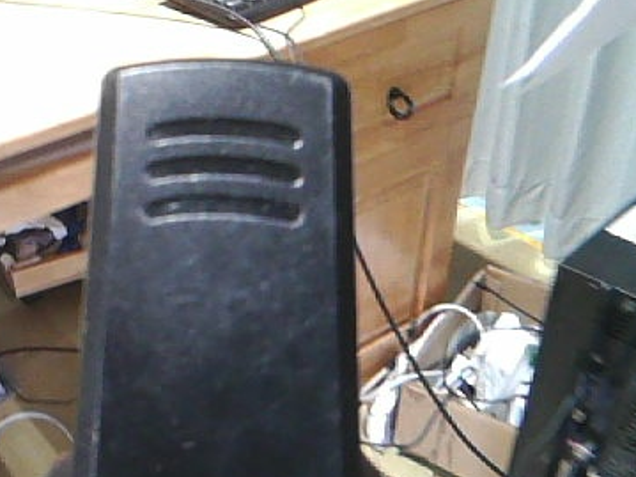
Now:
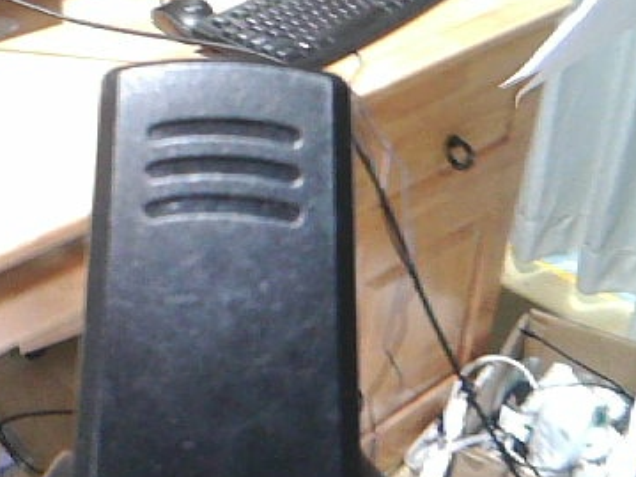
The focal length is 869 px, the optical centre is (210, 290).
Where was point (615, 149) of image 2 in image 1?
[574, 119]
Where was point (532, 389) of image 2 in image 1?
[480, 335]
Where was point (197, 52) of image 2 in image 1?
[160, 4]
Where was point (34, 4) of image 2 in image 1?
out of view
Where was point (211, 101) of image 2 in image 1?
moved
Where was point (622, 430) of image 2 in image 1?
hidden
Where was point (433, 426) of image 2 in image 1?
[386, 367]
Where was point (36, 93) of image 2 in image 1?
[14, 34]
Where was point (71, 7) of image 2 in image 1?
out of view
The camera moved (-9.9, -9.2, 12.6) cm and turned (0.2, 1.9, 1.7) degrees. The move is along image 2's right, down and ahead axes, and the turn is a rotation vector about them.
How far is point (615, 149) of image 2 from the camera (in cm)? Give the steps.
Match in image 1: (574, 119)
Lens distortion: small
With the camera's turn undone = (574, 119) rotated by (-0.2, -1.9, -1.7) degrees = (535, 114)
Parallax in x = 535 - 615 = -80 px
Pixels from centre = 535 - 210 = 325 px
Depth = (focal length * move right - pixels from centre * move ahead) / parallax = (869 * (-9.9) - 325 * 12.6) / (-80) = (-8603.1 - 4095) / (-80) = -12698.1 / (-80) = 158.7 cm
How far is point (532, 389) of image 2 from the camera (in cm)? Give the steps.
Match in image 1: (480, 335)
Lens distortion: small
With the camera's turn undone = (480, 335) rotated by (-0.2, -1.9, -1.7) degrees = (450, 330)
Parallax in x = 450 - 532 = -82 px
Pixels from centre = 450 - 210 = 240 px
Depth = (focal length * move right - pixels from centre * move ahead) / parallax = (869 * (-9.9) - 240 * 12.6) / (-82) = (-8603.1 - 3024) / (-82) = -11627.1 / (-82) = 141.8 cm
